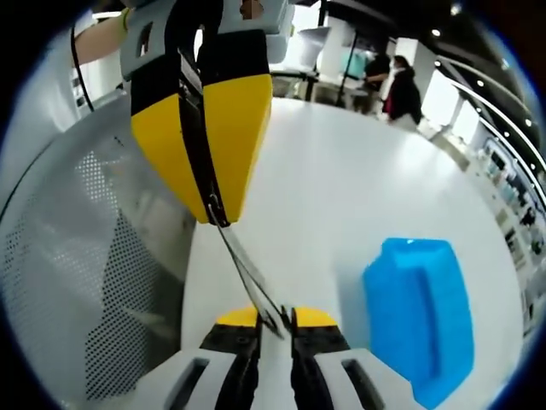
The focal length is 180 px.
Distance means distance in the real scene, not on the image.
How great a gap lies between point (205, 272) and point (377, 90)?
2584mm

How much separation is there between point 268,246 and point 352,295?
0.10m

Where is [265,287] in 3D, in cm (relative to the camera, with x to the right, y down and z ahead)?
(-0.8, 6.0, 15.2)

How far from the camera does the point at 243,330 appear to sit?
73mm

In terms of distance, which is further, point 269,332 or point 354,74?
point 354,74

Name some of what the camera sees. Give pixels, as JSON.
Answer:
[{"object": "thin metal tweezers", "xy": [243, 265]}, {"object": "blue plastic container", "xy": [422, 316]}]

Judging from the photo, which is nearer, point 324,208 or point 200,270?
point 200,270

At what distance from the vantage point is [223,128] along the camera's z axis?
0.05 m

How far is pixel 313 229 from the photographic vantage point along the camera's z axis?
0.661 ft

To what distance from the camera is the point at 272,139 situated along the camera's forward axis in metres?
0.33

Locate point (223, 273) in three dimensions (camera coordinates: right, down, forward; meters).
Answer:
(-0.048, 0.050, 0.157)

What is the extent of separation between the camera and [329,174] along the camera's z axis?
0.27m

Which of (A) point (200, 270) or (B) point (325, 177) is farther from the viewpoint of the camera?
(B) point (325, 177)

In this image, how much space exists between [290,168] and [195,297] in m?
0.22

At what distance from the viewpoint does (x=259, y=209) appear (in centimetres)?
21.1

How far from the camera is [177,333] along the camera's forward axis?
13.3 cm

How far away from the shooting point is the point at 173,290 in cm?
15.5

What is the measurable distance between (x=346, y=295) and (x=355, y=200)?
14.2 centimetres
